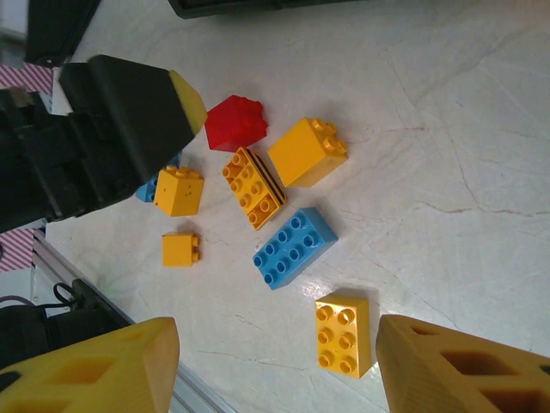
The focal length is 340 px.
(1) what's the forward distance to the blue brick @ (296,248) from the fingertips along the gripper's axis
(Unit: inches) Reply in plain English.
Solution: Estimated 5.4 in.
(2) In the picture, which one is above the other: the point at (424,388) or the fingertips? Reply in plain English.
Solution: In the picture, the fingertips are above the point at (424,388).
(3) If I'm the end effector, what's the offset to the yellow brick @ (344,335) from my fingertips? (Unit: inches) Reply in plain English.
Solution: 1.8 in right, 3.9 in down and 3.7 in forward to reach the yellow brick @ (344,335).
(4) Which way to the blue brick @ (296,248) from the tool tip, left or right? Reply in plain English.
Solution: Hmm, right.
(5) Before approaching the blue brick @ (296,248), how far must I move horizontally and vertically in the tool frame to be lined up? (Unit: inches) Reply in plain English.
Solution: The alignment correction needed for the blue brick @ (296,248) in gripper coordinates is 0.6 in right and 2.4 in down.
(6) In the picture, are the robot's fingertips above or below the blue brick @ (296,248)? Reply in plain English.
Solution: In the picture, the robot's fingertips are below the blue brick @ (296,248).
